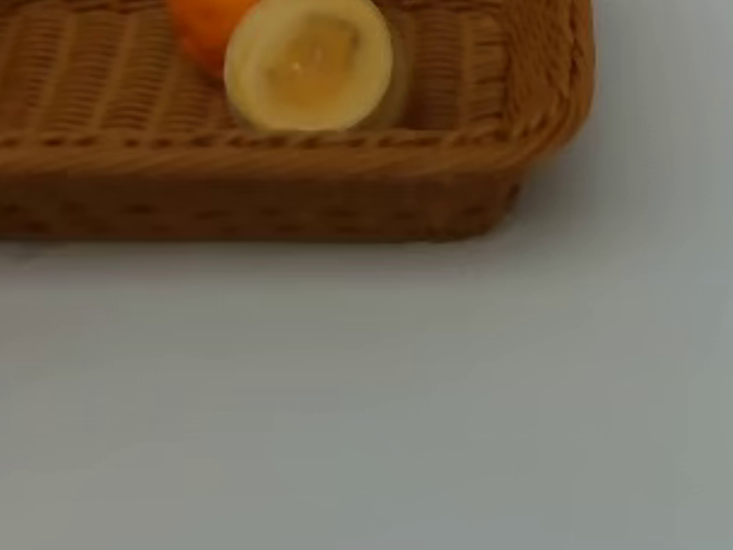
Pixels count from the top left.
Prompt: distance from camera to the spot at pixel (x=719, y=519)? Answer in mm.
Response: Roughly 428 mm from the viewpoint.

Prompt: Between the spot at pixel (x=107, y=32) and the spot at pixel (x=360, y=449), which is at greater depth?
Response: The spot at pixel (x=107, y=32) sits farther back.

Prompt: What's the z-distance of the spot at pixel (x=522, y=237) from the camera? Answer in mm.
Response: About 530 mm.

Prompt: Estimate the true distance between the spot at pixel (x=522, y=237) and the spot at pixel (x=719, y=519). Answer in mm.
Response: They're about 143 mm apart.

